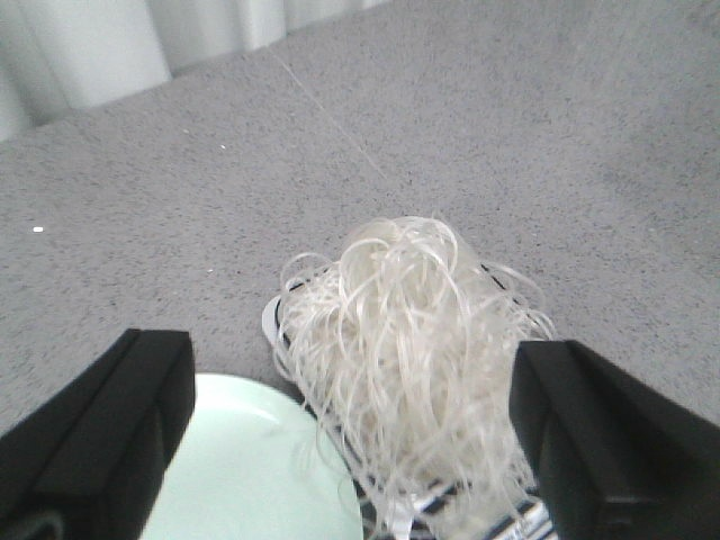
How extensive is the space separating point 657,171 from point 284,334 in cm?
35.6

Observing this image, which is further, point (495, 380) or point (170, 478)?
point (170, 478)

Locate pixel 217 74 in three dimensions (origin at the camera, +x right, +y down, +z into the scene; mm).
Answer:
(-135, -161, 524)

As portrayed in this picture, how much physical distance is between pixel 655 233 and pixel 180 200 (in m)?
0.38

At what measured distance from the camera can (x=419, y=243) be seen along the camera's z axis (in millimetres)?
286

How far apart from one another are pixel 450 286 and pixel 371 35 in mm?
384

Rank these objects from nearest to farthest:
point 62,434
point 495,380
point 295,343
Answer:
point 62,434
point 495,380
point 295,343

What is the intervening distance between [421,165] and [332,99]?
112mm

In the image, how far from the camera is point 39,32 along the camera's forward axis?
0.46m

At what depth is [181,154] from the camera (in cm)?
46.2

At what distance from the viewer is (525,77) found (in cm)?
54.9

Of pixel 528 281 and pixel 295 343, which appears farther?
pixel 528 281

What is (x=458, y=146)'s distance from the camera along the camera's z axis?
1.596ft

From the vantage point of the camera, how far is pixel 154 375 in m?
0.09

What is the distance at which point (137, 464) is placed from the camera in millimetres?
79

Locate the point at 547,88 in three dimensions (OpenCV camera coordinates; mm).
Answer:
(182, -153, 541)

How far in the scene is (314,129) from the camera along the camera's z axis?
489 mm

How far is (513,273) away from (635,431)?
339 mm

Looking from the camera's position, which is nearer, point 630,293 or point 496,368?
point 496,368

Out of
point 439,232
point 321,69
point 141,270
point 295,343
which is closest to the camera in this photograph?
point 439,232

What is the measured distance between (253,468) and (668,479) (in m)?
0.28

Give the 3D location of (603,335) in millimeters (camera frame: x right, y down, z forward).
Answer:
(168, 63, 384)

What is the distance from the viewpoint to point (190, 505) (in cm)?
30.4
